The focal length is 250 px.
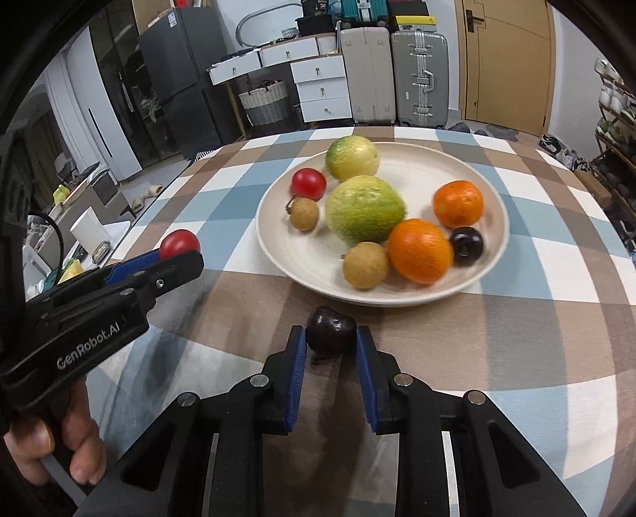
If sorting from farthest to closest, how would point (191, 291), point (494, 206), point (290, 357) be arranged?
point (191, 291)
point (494, 206)
point (290, 357)

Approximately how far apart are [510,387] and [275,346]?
143 mm

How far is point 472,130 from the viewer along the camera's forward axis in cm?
133.3

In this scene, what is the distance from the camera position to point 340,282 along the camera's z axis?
158mm

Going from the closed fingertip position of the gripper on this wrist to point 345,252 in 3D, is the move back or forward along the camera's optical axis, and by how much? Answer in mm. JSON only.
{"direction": "forward", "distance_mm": 45}

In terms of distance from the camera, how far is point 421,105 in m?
1.176

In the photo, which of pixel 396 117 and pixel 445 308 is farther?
pixel 396 117

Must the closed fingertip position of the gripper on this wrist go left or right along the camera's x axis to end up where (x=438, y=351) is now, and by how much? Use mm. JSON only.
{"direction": "right", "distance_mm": 60}

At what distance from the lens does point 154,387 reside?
0.130 metres

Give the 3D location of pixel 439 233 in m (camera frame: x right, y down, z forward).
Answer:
(0.060, -0.023, 0.124)

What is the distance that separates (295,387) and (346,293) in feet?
0.246

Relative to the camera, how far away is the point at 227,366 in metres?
0.136

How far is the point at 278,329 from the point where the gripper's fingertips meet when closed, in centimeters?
3.9

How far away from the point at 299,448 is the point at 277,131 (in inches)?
73.38

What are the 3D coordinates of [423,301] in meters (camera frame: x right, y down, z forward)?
(0.046, 0.013, 0.114)

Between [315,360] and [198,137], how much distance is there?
2.208 m

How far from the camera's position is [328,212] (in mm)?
152

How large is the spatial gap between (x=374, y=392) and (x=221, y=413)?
0.168 ft

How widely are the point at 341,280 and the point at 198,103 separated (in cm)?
205.7

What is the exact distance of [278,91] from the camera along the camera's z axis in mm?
1299

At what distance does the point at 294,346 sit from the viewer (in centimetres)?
10.1

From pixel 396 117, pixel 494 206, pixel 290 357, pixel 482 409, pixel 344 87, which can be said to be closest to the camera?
pixel 482 409

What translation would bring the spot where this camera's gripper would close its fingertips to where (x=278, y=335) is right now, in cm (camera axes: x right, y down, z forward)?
(-3.3, 0.0, 1.7)

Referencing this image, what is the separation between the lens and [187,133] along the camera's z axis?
1.571 metres

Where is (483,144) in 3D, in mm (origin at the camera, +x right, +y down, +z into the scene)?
(229, -194, 271)

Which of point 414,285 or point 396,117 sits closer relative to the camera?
point 414,285

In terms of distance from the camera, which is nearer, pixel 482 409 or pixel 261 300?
pixel 482 409
